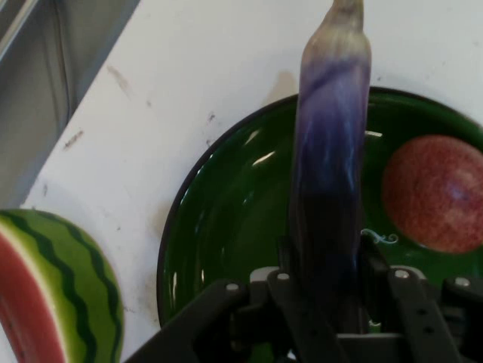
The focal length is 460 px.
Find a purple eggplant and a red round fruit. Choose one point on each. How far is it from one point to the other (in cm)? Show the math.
Purple eggplant: at (326, 207), depth ≈ 16.3 cm
Red round fruit: at (433, 175), depth ≈ 24.0 cm
Offset across the image ≈ 7.1 cm
Depth offset = 24.0 − 16.3 = 7.7 cm
Distance = √(offset across the image² + depth offset²) = √(7.1² + 7.7²) = 10.5 cm
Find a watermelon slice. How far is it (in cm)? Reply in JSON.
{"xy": [61, 306], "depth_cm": 25.0}
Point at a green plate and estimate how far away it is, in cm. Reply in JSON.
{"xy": [225, 223], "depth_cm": 29.5}
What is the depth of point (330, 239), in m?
0.163
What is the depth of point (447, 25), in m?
0.304
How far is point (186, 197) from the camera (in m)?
0.283
